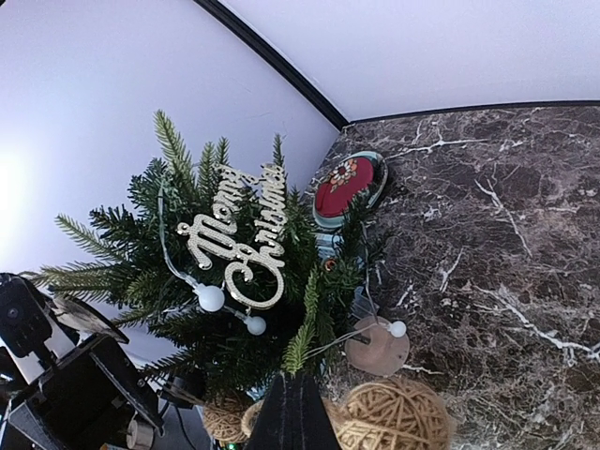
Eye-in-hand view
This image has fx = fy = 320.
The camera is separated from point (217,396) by 258 millimetres.
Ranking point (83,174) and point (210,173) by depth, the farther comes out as point (83,174).
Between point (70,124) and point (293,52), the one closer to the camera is point (70,124).
